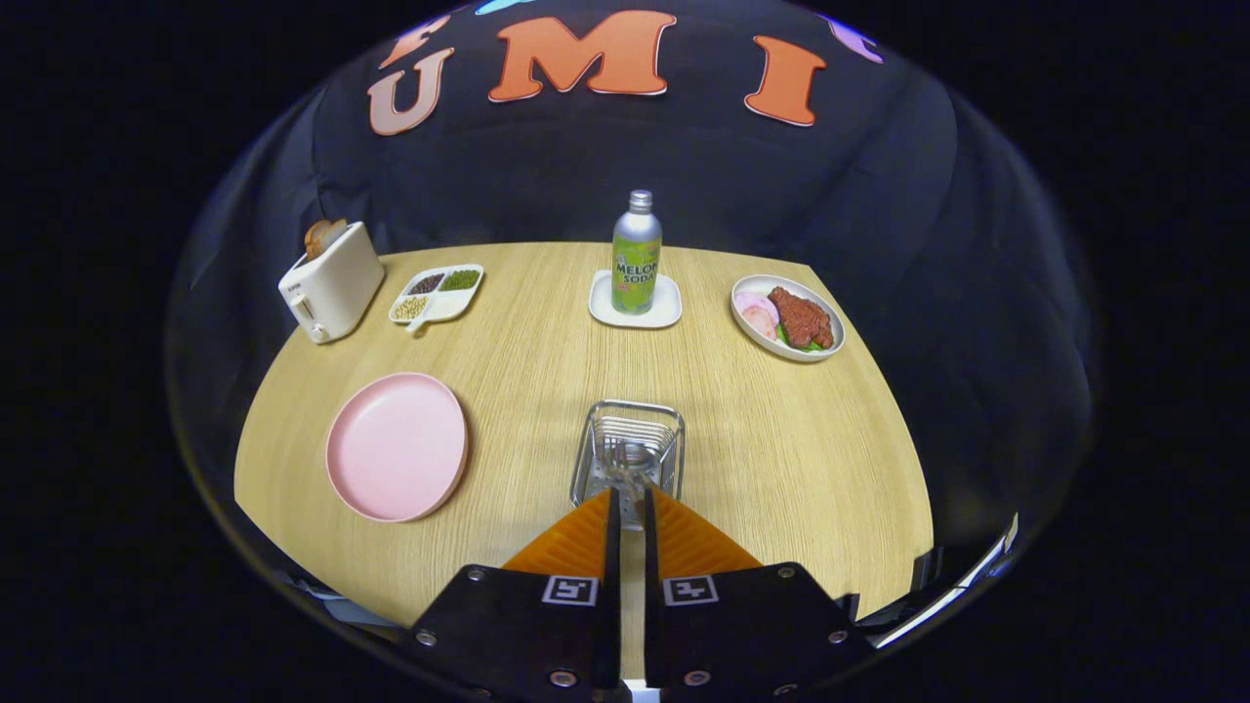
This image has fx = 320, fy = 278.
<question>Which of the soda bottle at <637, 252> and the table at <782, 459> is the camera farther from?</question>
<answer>soda bottle</answer>
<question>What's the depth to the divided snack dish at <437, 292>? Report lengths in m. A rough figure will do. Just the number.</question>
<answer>0.46</answer>
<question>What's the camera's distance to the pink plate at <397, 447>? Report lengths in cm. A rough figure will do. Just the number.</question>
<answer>28</answer>
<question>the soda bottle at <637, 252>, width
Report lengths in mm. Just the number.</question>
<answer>56</answer>
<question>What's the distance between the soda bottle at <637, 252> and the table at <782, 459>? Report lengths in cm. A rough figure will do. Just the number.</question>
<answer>32</answer>
